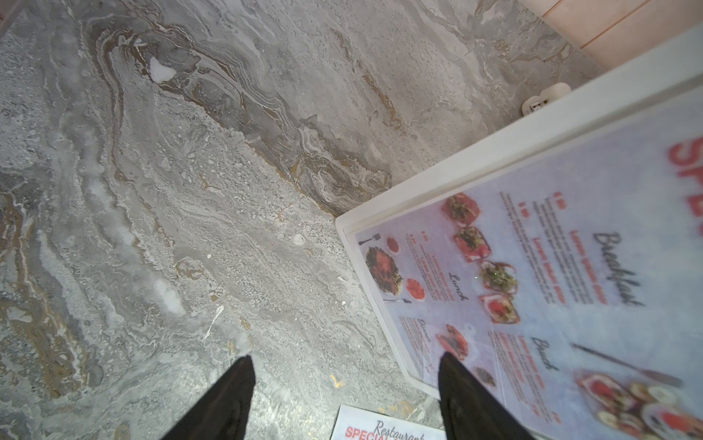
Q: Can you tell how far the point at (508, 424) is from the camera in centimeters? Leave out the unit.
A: 6.1
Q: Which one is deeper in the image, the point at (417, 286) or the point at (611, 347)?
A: point at (417, 286)
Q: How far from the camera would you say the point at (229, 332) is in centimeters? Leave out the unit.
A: 20.8
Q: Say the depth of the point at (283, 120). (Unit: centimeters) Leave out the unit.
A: 23.2
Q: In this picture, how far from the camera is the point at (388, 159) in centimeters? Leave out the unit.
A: 25.5
